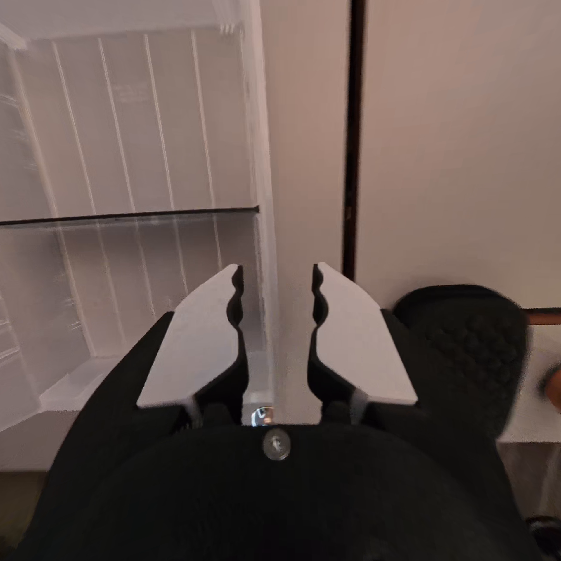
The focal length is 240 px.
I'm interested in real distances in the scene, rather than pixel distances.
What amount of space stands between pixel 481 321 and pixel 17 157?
418 millimetres

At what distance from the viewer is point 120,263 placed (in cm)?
21.7

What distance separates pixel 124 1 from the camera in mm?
169

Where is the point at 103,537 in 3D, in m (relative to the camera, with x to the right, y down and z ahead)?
(-0.029, 0.043, 0.039)

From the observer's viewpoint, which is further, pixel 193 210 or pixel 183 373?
pixel 193 210

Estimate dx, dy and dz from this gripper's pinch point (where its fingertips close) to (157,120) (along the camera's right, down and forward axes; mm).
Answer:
(-97, -120, 42)

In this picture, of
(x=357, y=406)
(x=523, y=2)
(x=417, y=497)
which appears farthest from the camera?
(x=523, y=2)

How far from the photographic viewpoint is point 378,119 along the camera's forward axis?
0.635 feet

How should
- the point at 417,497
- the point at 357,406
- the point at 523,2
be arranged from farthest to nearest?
the point at 523,2 > the point at 357,406 > the point at 417,497

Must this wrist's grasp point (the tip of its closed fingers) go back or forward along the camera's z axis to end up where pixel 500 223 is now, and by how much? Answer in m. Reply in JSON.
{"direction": "forward", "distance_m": 0.074}

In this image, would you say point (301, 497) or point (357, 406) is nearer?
point (301, 497)

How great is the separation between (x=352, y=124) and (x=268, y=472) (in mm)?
236

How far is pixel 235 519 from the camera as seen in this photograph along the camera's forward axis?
0.041m

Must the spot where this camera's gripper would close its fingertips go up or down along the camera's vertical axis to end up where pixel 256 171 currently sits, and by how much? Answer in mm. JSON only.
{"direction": "up", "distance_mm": 81}

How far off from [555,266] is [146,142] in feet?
1.295

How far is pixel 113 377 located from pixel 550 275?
35.8cm

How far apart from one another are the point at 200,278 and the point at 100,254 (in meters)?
0.093

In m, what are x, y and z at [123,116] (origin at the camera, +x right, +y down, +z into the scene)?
(-0.125, -0.130, 0.186)

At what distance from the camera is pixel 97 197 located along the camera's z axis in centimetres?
20.2

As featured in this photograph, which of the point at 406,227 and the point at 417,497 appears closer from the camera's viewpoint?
the point at 417,497

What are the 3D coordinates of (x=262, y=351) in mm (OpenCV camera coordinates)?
(-18, 71, 234)

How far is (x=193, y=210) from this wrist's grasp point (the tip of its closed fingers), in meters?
0.100

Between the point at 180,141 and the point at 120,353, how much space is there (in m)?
0.210

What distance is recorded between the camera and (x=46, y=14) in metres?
0.169

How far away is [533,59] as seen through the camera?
18.8cm

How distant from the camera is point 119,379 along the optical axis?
68 mm

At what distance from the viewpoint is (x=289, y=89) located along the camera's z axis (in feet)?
0.594
